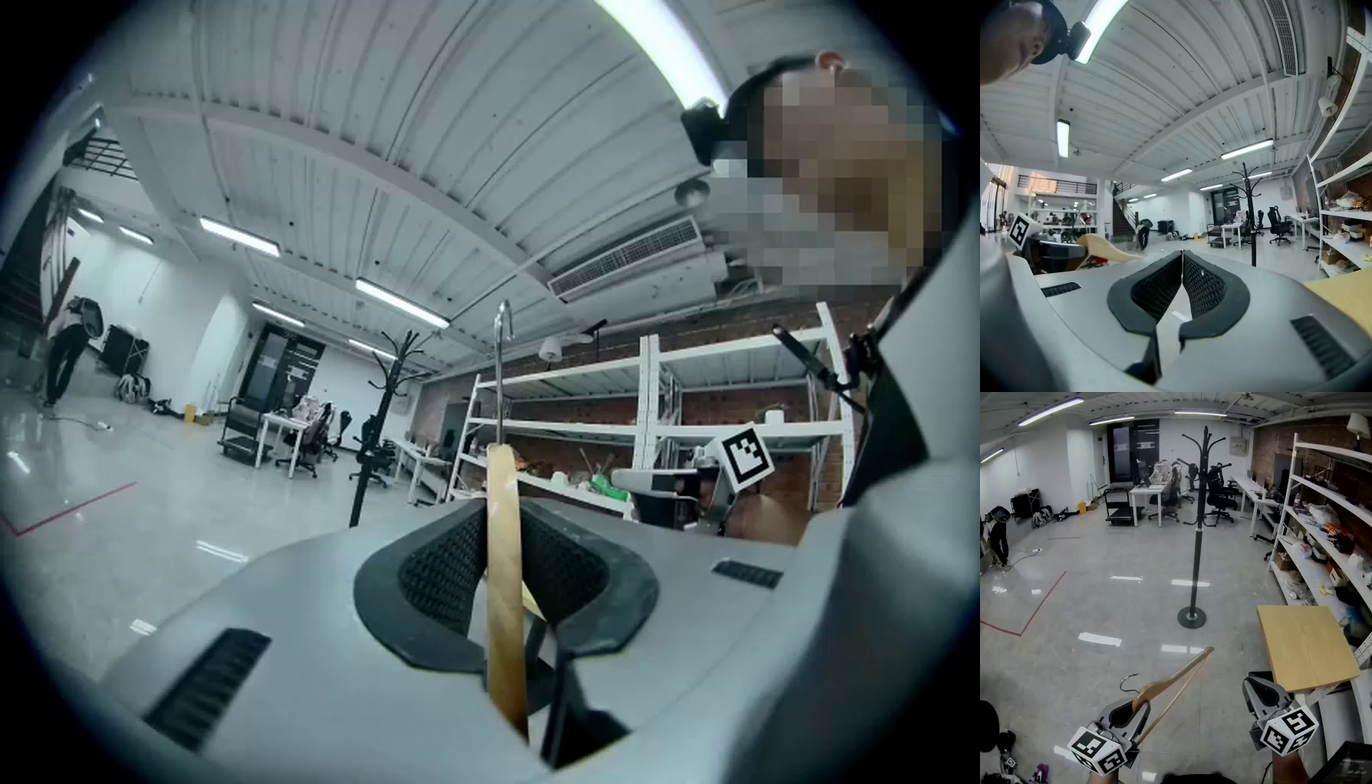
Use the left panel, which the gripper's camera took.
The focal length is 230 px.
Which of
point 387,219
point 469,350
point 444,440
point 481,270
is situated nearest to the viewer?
point 387,219

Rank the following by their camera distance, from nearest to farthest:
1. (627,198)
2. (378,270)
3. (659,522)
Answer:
(659,522) < (627,198) < (378,270)

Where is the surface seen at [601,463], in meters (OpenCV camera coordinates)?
(0.972, 0.653, 1.899)

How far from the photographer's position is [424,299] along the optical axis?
10.156ft

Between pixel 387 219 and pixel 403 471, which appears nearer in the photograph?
pixel 387 219

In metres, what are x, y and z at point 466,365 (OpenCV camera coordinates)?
(-0.534, -0.522, 4.816)

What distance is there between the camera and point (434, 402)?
5.600 meters

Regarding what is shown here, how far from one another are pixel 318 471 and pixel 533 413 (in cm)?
365.9

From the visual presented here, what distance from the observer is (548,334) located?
3.277 meters

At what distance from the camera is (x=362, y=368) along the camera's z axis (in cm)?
566.6

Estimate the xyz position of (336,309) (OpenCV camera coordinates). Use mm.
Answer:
(-3069, -1581, 3940)

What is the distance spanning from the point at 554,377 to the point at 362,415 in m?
5.494

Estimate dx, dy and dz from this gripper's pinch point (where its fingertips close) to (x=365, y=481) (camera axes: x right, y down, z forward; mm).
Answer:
(-716, 461, 1045)

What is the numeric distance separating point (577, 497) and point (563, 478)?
0.255m

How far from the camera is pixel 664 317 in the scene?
66.86 inches

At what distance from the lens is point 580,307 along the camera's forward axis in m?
2.010

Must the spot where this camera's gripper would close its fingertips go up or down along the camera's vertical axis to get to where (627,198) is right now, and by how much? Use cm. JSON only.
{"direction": "up", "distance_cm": 138.0}

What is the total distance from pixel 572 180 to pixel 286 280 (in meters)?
4.584

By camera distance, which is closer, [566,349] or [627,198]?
[627,198]

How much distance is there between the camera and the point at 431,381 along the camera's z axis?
20.256ft

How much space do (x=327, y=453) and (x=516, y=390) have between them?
4.690 metres

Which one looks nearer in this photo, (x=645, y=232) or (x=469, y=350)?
(x=645, y=232)

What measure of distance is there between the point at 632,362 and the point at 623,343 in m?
0.900

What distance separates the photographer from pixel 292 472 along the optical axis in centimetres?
250.1

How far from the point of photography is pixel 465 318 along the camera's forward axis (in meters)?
3.426

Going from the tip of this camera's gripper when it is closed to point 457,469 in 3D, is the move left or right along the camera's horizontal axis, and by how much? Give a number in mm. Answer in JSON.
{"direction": "left", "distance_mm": 404}

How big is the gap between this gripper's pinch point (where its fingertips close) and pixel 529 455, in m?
2.656
